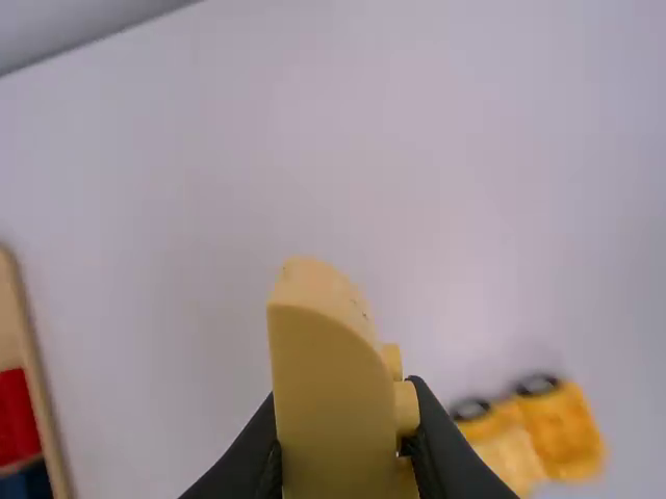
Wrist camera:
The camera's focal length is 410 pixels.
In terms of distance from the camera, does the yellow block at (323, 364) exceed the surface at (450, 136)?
No
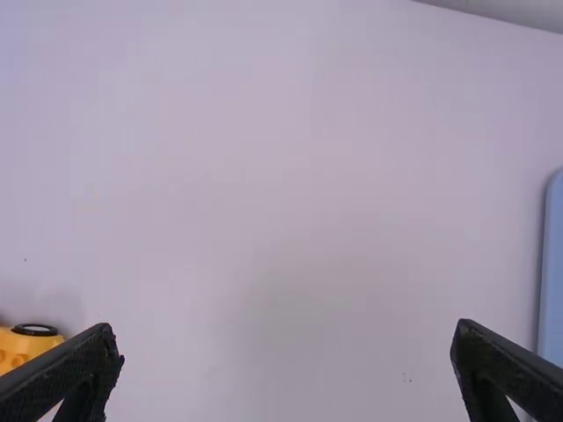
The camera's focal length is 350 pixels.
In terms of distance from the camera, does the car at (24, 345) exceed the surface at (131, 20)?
No
